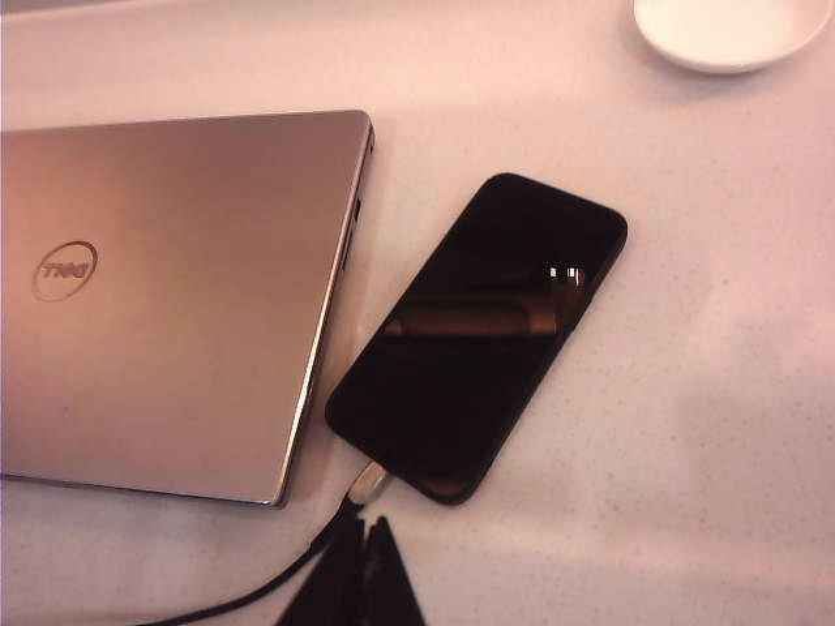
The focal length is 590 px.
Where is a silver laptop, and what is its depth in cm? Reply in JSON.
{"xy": [175, 248], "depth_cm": 32.8}
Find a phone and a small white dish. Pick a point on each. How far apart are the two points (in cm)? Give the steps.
Phone: pixel (431, 401), depth ≈ 26.8 cm
Small white dish: pixel (706, 35), depth ≈ 34.7 cm
Offset across the image ≈ 25.8 cm
Depth offset = 34.7 − 26.8 = 7.9 cm
Straight-line distance = √(offset across the image² + depth offset²) = √(25.8² + 7.9²) = 27.0 cm
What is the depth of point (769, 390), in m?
0.252
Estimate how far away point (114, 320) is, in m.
0.313
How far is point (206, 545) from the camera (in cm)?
26.6
